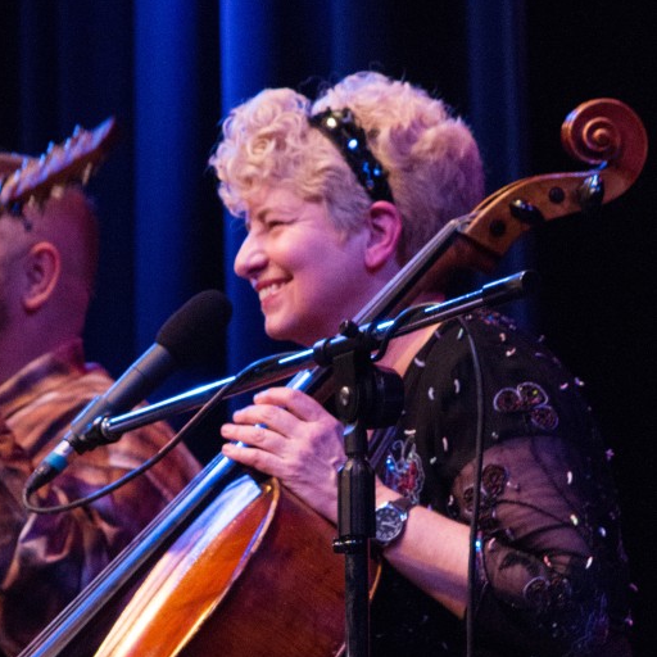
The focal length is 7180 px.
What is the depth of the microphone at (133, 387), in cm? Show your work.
Edges: (28, 479), (230, 306)
Physical size across the line of sight ≈ 23.1 cm
Apparent size = √((230 − 28)² + (479 − 306)²) = 266 px
Distance from the camera = focal length × physical size / apparent size = 7180 × 23.1 / 266 = 623.5 cm
